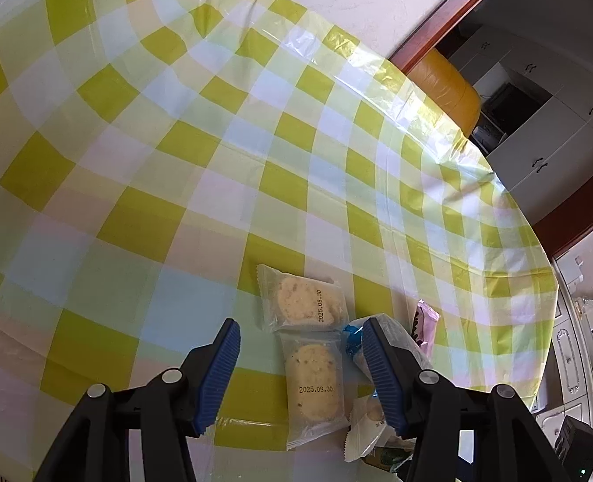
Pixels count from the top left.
Out of the surface at (x=197, y=459) and the surface at (x=393, y=308), the one further from the camera is the surface at (x=393, y=308).
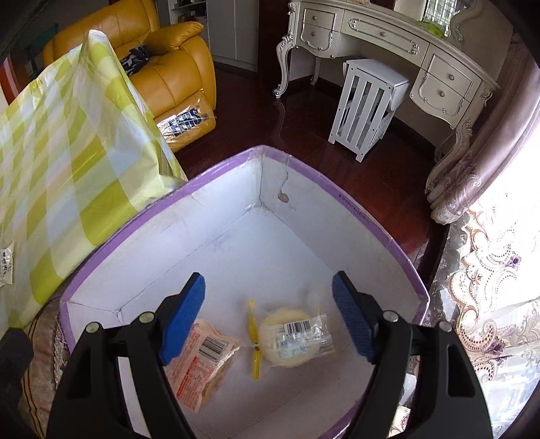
Out of the surface at (x=297, y=185) and the surface at (x=104, y=242), the one further from the camera is the surface at (x=297, y=185).
